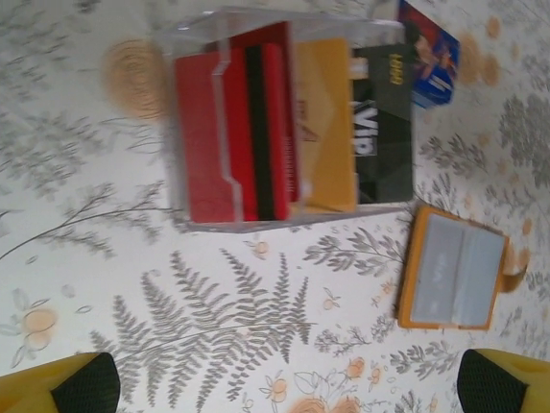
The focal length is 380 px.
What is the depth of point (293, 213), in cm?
19.2
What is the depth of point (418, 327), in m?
0.320
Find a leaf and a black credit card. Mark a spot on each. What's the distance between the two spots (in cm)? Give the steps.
Leaf: at (7, 330), depth: about 17.1 cm
Black credit card: at (383, 82), depth: about 20.3 cm
Difference across the image: about 22.3 cm
Depth difference = 20.3 - 17.1 = 3.2 cm
Straight-line distance = sqrt(difference across the image^2 + depth difference^2) = sqrt(22.3^2 + 3.2^2) = 22.5 cm
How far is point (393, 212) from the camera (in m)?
0.305
